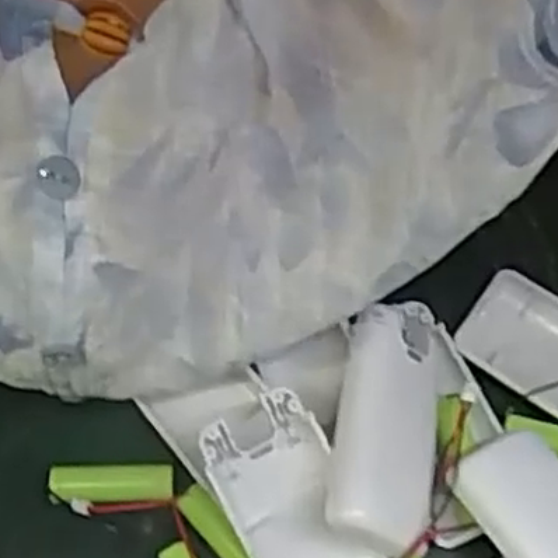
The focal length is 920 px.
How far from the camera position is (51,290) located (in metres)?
0.28

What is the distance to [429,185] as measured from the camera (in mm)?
262

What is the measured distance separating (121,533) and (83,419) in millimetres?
49

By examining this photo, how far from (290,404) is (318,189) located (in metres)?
0.10

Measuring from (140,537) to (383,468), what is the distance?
10.2cm

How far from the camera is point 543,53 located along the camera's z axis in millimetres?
218

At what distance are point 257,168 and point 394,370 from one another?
0.12 metres

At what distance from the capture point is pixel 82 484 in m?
0.36

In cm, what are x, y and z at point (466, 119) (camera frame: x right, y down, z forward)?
(4.9, -4.2, 24.7)

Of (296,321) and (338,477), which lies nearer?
(296,321)

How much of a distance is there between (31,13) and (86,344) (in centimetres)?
10.9

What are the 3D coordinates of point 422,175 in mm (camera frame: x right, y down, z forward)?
(40, -29, 263)

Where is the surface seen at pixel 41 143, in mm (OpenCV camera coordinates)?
(-68, -39, 258)

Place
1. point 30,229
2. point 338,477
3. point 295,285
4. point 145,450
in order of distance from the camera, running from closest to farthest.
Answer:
1. point 30,229
2. point 295,285
3. point 338,477
4. point 145,450

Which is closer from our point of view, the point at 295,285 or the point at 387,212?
the point at 387,212

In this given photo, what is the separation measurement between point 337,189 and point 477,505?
0.448ft

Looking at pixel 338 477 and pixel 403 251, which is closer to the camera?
pixel 403 251

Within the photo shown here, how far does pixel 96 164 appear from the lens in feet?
0.84

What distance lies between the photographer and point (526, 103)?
0.23 metres

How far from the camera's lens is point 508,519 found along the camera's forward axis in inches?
13.55

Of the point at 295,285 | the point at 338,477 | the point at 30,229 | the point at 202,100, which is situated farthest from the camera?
the point at 338,477

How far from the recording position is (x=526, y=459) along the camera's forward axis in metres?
0.36

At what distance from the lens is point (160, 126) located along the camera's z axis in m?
0.24
